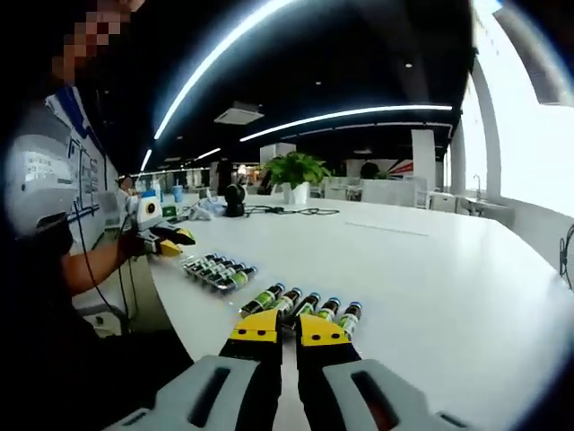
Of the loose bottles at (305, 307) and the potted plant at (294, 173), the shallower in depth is the loose bottles.
